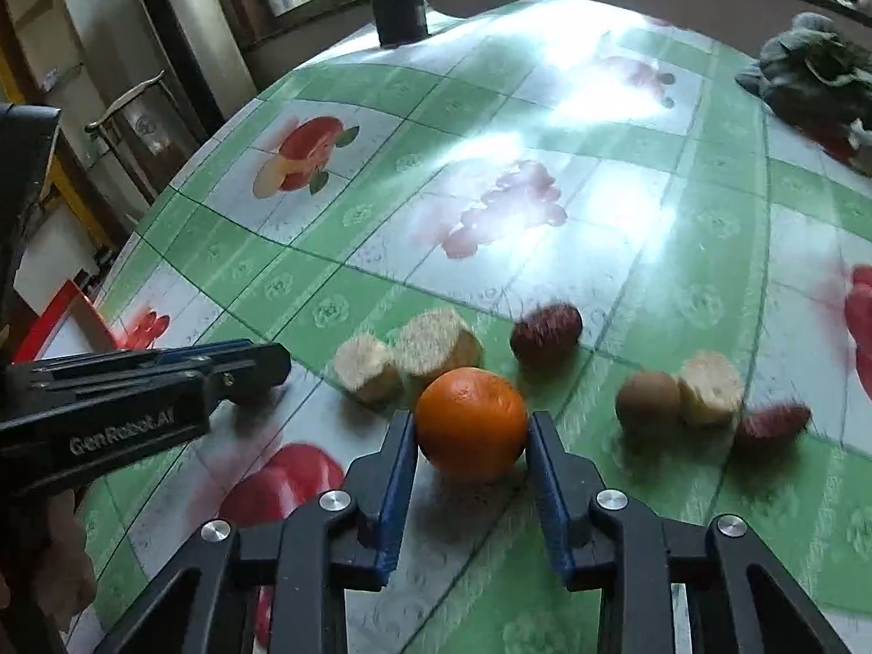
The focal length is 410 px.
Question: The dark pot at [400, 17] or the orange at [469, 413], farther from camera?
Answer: the dark pot

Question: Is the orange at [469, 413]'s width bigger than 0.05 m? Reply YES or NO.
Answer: NO

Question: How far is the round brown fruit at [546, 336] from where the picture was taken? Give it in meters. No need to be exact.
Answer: roughly 0.14 m

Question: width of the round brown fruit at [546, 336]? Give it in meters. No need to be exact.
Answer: roughly 0.03 m

